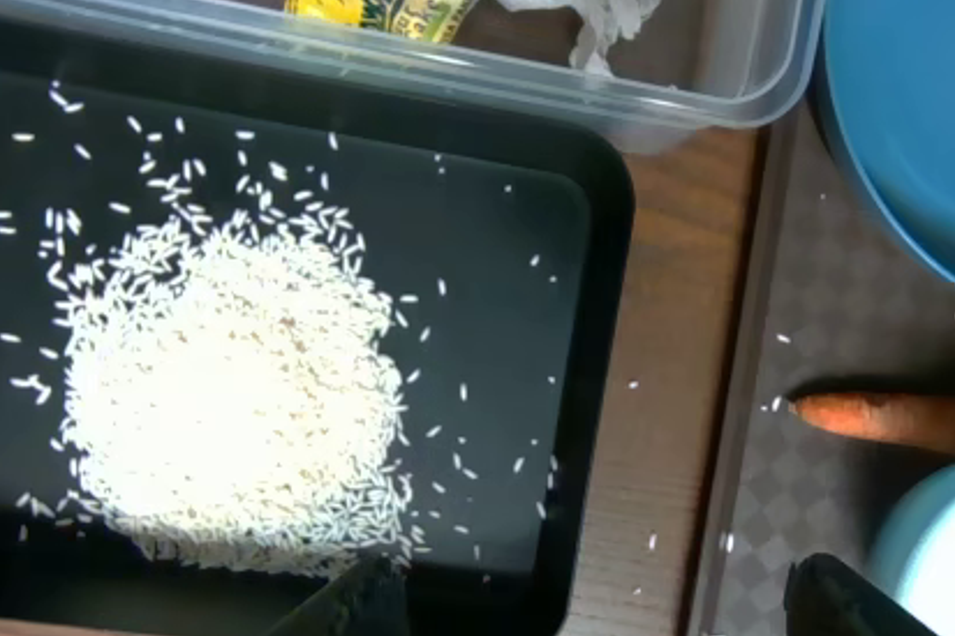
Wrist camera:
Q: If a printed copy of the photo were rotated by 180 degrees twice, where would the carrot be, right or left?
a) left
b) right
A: b)
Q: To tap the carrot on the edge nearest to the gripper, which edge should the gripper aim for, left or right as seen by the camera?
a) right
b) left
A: b)
